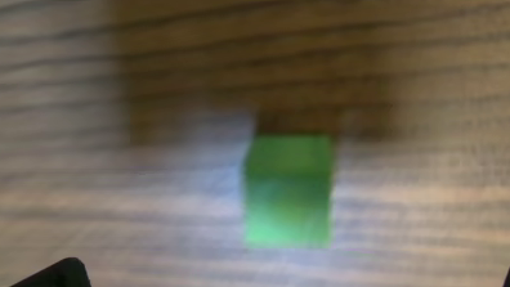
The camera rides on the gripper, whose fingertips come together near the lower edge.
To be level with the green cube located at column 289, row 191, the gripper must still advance 1.2 inches.
